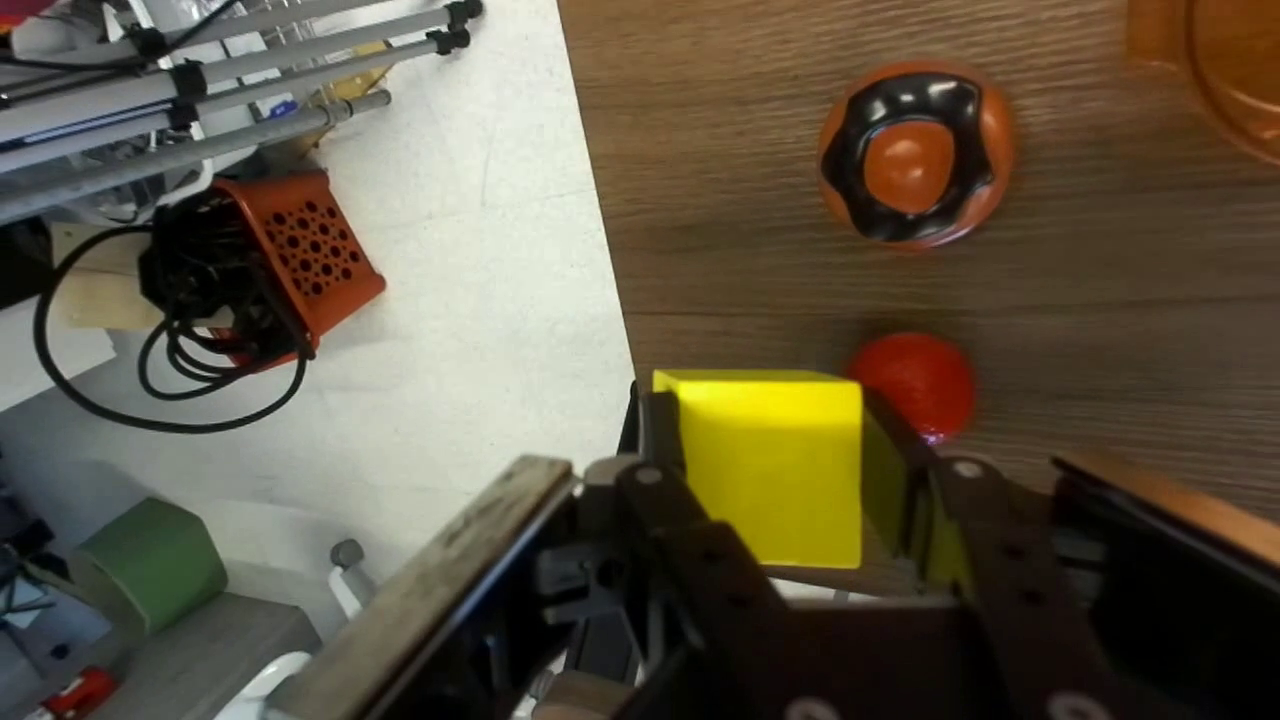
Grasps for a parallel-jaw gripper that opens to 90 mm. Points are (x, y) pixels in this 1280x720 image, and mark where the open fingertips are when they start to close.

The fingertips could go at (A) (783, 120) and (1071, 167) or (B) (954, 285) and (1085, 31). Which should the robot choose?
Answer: A

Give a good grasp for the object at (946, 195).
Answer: [[803, 100], [1034, 201]]

